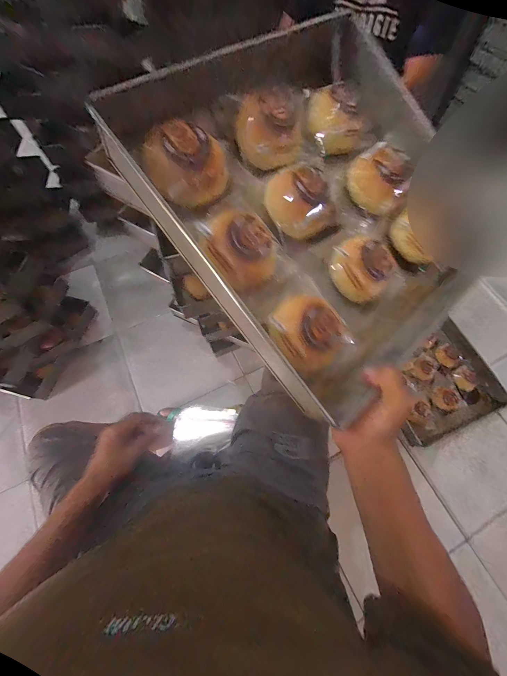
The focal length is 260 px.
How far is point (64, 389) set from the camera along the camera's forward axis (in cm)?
100.9

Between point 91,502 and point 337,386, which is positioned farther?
point 91,502

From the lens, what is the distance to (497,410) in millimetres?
925

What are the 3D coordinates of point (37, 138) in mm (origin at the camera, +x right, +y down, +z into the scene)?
(-782, -721, 938)

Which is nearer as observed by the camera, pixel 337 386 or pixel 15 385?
pixel 337 386

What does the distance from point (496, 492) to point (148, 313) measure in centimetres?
140.0

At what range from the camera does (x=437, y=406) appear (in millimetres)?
940

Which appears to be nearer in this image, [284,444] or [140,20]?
[284,444]

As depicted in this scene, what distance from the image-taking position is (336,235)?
362mm

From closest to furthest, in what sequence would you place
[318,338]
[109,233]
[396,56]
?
[318,338] < [396,56] < [109,233]

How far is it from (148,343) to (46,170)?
0.811 metres

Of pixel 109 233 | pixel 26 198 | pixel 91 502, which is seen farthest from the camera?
pixel 109 233

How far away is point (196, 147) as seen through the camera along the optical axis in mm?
293

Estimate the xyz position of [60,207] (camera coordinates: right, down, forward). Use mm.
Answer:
(-843, -571, 1133)

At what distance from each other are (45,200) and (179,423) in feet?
3.743

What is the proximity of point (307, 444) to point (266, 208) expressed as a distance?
387 millimetres

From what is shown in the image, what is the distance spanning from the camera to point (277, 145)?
1.109 ft

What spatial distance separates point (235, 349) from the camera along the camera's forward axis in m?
0.994

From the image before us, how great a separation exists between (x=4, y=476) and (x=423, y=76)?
5.809ft

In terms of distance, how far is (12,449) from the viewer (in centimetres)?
92.3

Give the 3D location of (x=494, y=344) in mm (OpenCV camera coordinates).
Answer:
(1032, 29, 1112)

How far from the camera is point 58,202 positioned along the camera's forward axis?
1124 mm

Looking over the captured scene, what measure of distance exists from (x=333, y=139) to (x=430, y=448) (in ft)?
3.210
